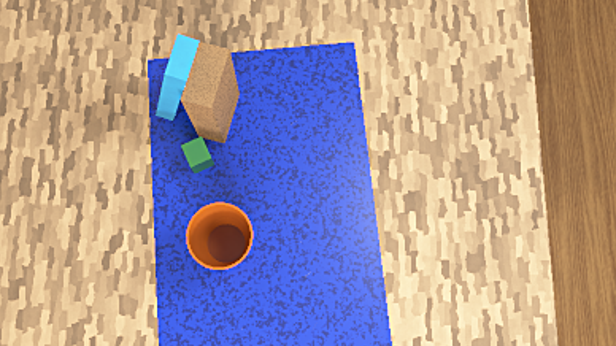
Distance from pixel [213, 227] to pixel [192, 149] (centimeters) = 12
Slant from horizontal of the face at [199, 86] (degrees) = 0
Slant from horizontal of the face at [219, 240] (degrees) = 1
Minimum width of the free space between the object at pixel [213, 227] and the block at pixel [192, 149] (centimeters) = 8
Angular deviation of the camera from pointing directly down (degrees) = 11
